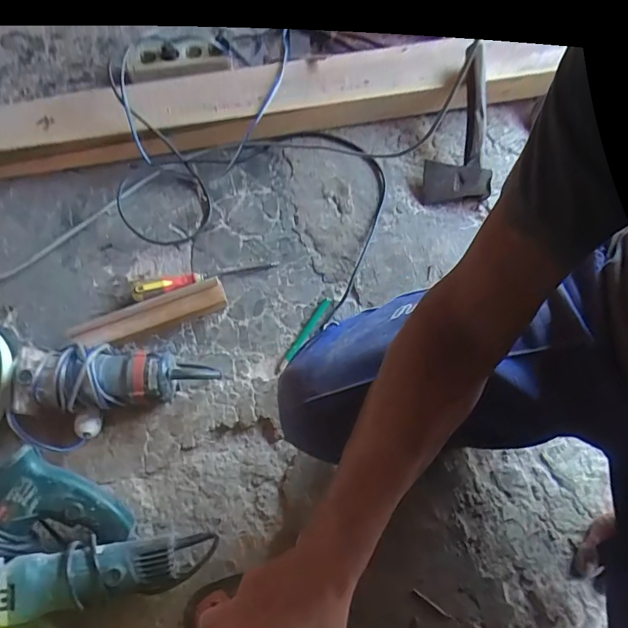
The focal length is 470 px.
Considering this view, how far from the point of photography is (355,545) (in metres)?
0.379

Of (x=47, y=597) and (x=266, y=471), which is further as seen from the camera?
(x=266, y=471)

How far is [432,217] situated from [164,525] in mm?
638

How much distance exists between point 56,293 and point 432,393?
65.6 centimetres

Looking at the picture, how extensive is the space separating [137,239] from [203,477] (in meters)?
0.409

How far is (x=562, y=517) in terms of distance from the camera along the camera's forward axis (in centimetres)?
63.9

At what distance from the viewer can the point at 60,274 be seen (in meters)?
0.769

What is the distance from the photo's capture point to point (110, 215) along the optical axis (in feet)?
2.659

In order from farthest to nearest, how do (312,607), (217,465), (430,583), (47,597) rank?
(217,465) → (430,583) → (47,597) → (312,607)

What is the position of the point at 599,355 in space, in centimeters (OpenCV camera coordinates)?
(25.3, 3.6, 41.5)

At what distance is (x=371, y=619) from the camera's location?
589 millimetres

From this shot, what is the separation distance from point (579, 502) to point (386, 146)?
2.200ft

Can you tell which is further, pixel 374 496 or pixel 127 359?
pixel 127 359

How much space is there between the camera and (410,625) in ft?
1.939

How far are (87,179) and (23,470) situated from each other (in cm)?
49.6

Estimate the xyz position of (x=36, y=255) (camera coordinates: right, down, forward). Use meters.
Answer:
(-0.459, -0.096, 0.775)

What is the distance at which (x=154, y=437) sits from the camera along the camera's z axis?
678 mm

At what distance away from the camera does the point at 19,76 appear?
35.97 inches

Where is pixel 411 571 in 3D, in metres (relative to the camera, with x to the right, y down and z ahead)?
(0.127, 0.335, 0.608)

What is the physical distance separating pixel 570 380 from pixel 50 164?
85.0 centimetres

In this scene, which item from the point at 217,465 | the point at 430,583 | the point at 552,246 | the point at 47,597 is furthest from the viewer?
the point at 217,465

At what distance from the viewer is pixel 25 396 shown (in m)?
0.622

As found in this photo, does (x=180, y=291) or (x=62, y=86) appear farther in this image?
(x=62, y=86)
